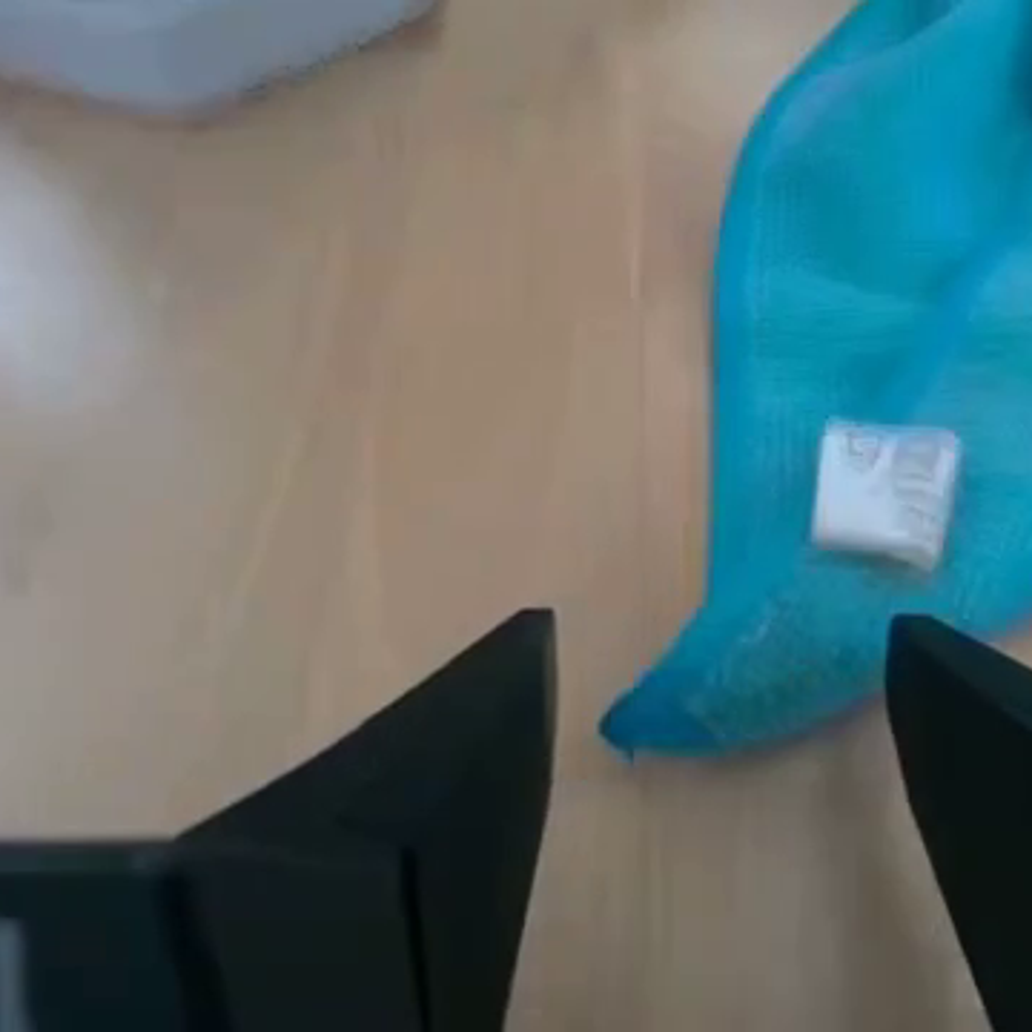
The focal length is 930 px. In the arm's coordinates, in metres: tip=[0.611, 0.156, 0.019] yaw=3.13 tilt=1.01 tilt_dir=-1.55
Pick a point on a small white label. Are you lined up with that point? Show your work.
Small white label: pixel (884, 491)
Where the gripper would land if lowered straight down: (720, 685)
Offset right in the image ~ 0.022 m
Offset up in the image ~ 0.021 m
Image right, in the arm's axes = (cos(yaw), sin(yaw)) = (cos(3.13), sin(3.13)) = (-1.000, 0.012)
Image up, in the arm's axes = (-sin(yaw), cos(yaw)) = (-0.012, -1.000)
Move = offset right * image right + offset up * image up = 0.022 * (-1.000, 0.012) + 0.021 * (-0.012, -1.000) = (-0.022, -0.021) m
Goal = tip + move = (0.611, 0.156) + (-0.022, -0.021) = (0.589, 0.135) m
Distance to move = sqrt((-0.022)**2 + (-0.021)**2) = 0.030 m
Lined up (within 0.02 m)? 0.030 >= 0.02, so no
